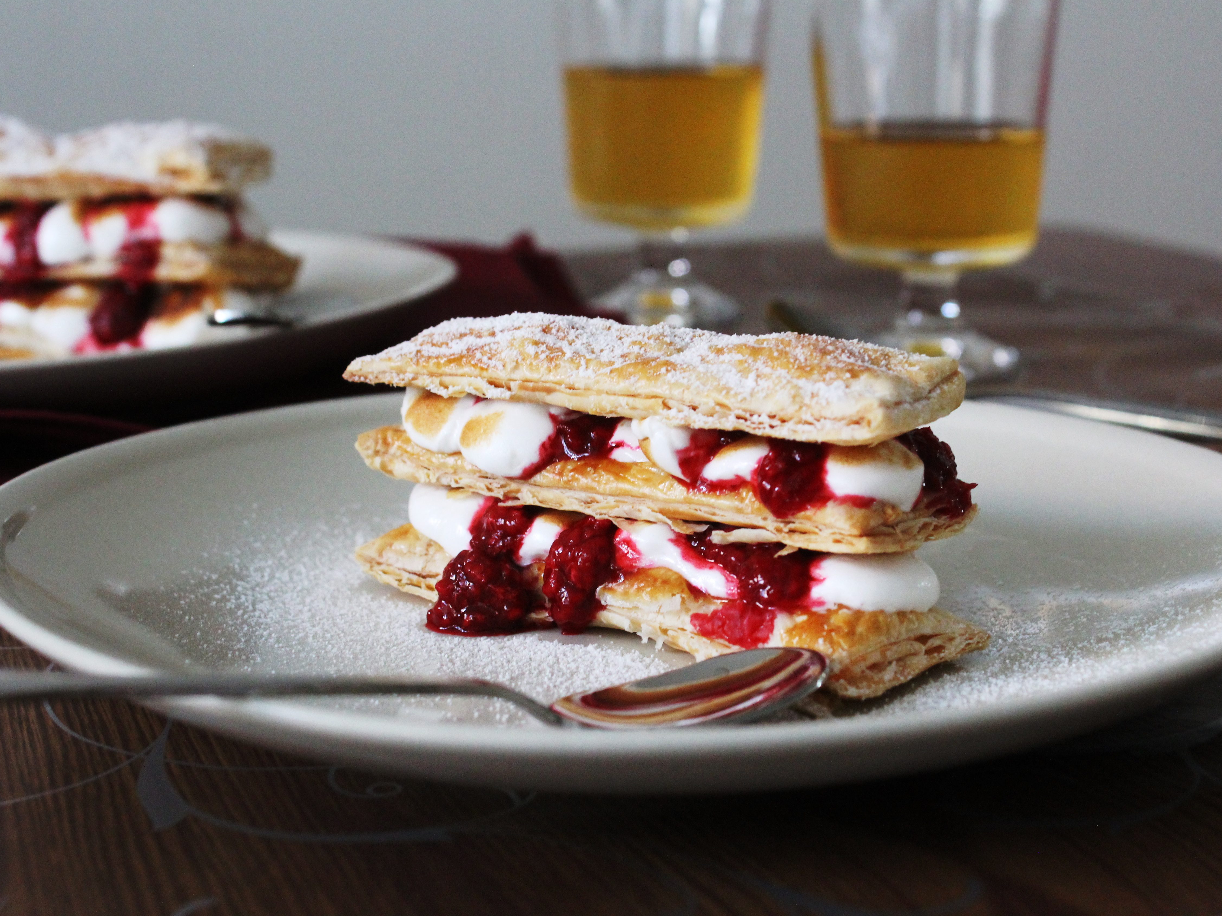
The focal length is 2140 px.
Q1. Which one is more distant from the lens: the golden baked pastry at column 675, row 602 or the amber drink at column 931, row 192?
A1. the amber drink

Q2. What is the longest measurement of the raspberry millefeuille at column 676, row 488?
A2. 11.0 centimetres

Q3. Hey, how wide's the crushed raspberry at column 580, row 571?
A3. 1.3 centimetres

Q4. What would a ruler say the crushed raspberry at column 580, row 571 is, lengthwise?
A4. 2.2 centimetres

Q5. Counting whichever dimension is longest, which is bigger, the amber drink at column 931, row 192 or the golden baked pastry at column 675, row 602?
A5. the golden baked pastry

